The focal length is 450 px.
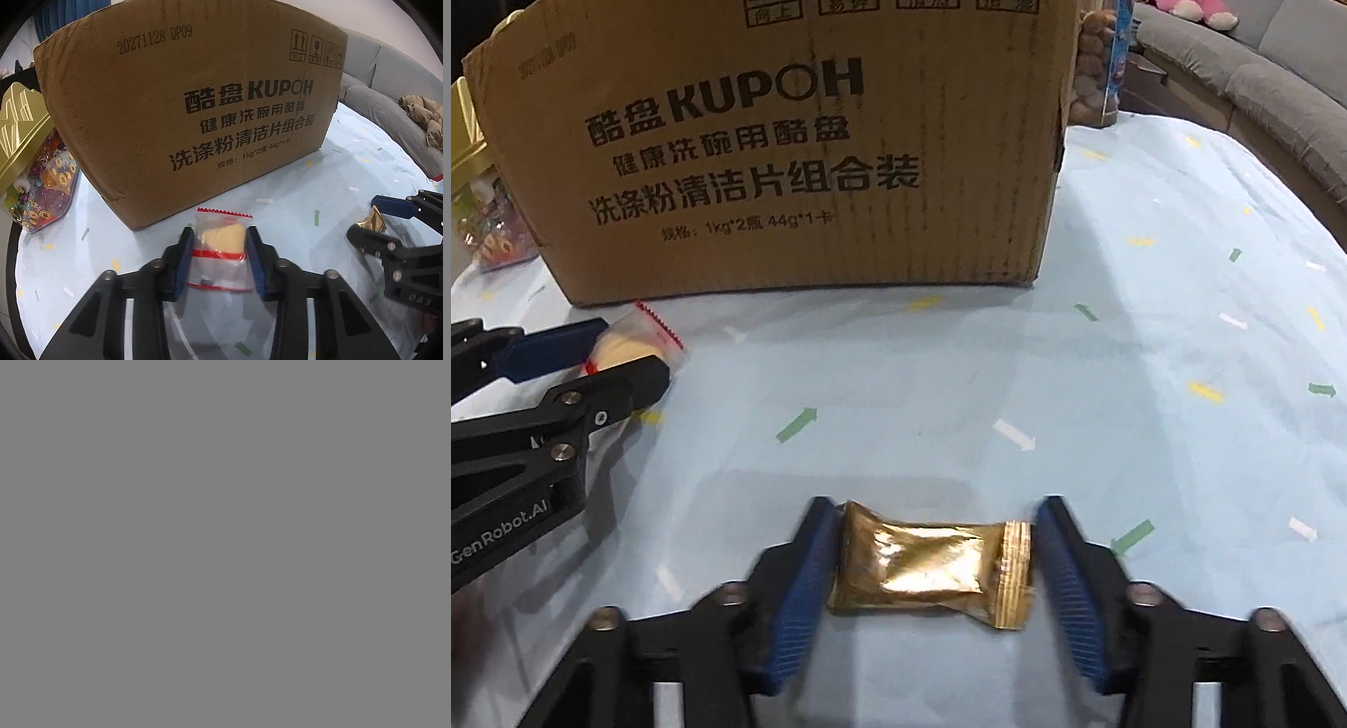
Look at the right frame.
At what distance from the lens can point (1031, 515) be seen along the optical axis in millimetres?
120

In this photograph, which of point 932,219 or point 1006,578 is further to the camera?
point 932,219

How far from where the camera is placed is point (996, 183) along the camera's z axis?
0.461 feet

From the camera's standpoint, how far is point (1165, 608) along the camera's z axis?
0.06 metres

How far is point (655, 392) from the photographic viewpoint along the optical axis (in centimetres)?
15.1

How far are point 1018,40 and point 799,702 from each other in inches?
7.39

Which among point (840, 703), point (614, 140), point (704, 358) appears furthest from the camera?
point (704, 358)

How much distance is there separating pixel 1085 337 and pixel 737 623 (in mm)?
146

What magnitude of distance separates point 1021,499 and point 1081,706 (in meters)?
0.06

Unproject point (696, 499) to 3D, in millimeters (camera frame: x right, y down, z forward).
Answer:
(-65, 42, 131)

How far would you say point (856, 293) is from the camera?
0.18m

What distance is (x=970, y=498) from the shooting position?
12.6 cm

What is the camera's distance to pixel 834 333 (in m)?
0.17

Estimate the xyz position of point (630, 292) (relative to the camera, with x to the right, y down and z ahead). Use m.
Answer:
(-0.128, -0.035, 0.186)

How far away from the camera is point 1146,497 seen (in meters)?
0.12

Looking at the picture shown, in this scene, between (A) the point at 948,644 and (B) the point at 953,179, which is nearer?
(A) the point at 948,644

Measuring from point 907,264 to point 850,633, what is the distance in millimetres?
129

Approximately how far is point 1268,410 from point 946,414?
12.6cm

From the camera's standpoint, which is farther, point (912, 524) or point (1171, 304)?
point (1171, 304)

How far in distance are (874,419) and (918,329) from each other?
0.04 m

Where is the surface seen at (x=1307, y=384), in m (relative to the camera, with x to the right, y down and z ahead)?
(0.173, 0.006, 0.134)

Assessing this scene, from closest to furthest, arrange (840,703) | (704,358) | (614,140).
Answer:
(840,703), (614,140), (704,358)

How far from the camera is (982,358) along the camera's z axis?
15.6 centimetres
